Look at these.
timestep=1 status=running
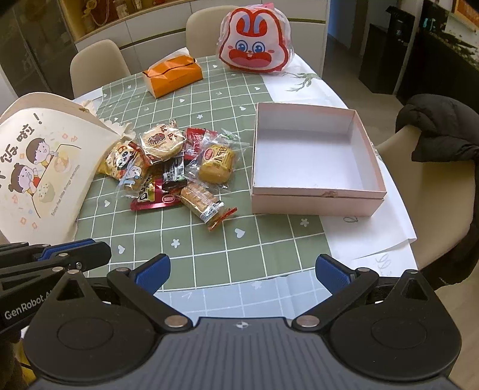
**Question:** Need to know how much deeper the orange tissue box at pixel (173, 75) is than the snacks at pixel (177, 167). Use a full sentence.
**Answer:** From the viewpoint, the orange tissue box at pixel (173, 75) is farther than the snacks at pixel (177, 167) by approximately 14.5cm.

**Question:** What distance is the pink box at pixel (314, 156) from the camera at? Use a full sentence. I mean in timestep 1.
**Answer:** The scene depth at the pink box at pixel (314, 156) is 39.5cm.

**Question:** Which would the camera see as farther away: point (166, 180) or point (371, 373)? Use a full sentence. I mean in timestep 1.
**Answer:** Seen from the camera, of point (166, 180) and point (371, 373) the further one is point (166, 180).

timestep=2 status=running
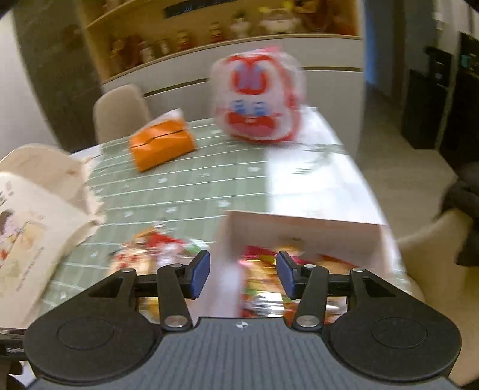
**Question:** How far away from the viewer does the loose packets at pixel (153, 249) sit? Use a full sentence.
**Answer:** Seen from the camera, the loose packets at pixel (153, 249) lie at a depth of 30.1cm.

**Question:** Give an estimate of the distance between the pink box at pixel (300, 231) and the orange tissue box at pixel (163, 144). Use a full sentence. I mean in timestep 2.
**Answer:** From the pink box at pixel (300, 231) to the orange tissue box at pixel (163, 144) it is 37.7cm.

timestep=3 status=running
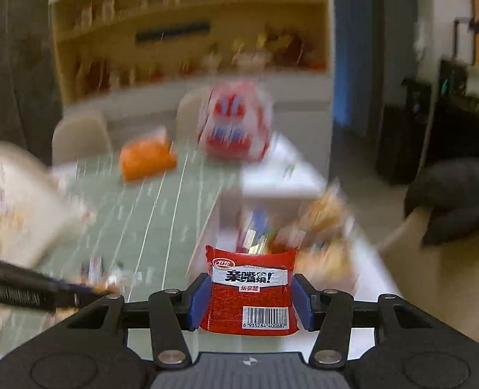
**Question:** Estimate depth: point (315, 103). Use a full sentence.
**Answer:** The depth of point (315, 103) is 145.8cm.

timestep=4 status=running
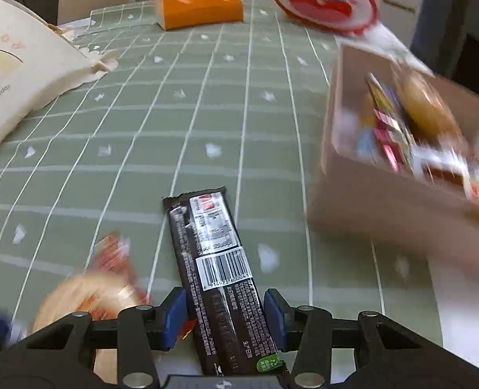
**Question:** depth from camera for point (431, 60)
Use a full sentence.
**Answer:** The depth of point (431, 60) is 239.7cm.

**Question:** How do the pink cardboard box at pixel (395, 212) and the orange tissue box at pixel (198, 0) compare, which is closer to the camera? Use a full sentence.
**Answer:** When the pink cardboard box at pixel (395, 212) and the orange tissue box at pixel (198, 0) are compared by distance to the camera, the closer is the pink cardboard box.

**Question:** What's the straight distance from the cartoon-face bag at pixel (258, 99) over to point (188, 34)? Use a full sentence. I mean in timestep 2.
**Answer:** The straight-line distance between the cartoon-face bag at pixel (258, 99) and point (188, 34) is 122.0cm.

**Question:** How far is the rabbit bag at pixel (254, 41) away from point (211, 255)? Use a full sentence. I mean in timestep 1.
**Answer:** The rabbit bag at pixel (254, 41) and point (211, 255) sit about 54.4cm from each other.

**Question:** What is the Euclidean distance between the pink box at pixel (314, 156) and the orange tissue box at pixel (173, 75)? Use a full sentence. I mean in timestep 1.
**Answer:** distance from the pink box at pixel (314, 156) to the orange tissue box at pixel (173, 75) is roughly 43.2cm

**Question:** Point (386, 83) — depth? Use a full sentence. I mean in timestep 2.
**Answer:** Looking through the camera, point (386, 83) is about 222.5cm away.

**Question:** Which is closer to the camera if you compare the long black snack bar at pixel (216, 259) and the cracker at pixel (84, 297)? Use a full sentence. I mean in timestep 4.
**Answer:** Of the long black snack bar at pixel (216, 259) and the cracker at pixel (84, 297), the lower depth value goes to the cracker.

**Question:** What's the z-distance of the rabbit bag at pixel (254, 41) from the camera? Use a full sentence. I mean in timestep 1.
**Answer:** The range from the camera to the rabbit bag at pixel (254, 41) is 48.7cm.

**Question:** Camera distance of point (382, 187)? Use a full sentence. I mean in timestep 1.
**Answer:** Measured from the camera, point (382, 187) is 28.2cm away.

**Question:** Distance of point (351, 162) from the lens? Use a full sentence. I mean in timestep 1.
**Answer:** The camera is separated from point (351, 162) by 38.3cm.

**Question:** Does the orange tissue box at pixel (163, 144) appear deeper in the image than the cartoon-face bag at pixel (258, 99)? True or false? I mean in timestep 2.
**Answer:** true

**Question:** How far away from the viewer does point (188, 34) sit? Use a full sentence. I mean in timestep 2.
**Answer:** Looking through the camera, point (188, 34) is about 113.5cm away.

